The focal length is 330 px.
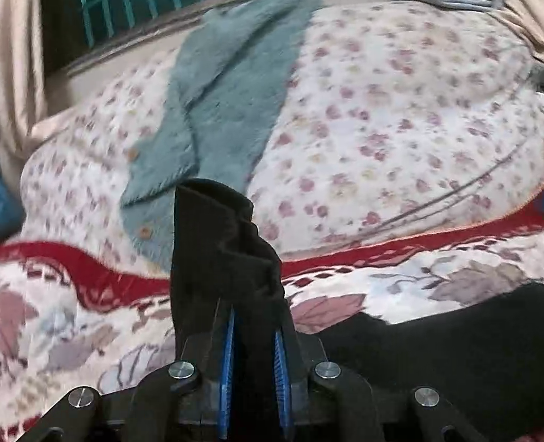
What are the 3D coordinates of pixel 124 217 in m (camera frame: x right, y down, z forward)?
(-0.309, -0.010, 0.633)

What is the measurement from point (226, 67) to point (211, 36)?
90 mm

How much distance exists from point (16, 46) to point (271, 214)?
101.3cm

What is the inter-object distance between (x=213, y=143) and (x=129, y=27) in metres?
0.995

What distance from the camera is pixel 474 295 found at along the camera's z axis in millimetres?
291

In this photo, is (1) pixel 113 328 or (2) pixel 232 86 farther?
(2) pixel 232 86

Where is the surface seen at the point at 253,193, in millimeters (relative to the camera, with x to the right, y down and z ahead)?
(-35, -52, 615)

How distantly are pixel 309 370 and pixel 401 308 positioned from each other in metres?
0.272

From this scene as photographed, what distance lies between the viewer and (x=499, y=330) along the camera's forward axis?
177mm

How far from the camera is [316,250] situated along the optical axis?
57.9 centimetres

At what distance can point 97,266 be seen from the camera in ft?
1.967

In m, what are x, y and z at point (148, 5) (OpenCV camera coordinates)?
(-0.517, -0.943, 1.111)

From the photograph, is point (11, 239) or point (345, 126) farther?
point (11, 239)

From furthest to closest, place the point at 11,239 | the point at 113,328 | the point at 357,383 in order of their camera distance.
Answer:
the point at 11,239 > the point at 113,328 > the point at 357,383

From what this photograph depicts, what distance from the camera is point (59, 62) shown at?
3.285 feet

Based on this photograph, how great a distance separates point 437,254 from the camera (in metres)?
0.416

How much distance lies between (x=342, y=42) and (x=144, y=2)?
1.012m

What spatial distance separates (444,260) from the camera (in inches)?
15.26

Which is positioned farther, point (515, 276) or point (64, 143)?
point (64, 143)

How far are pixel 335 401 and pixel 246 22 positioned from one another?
2.410 ft

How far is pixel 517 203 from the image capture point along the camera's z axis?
1.738 ft

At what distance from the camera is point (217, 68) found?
633 mm

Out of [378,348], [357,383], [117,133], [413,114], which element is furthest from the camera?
[117,133]
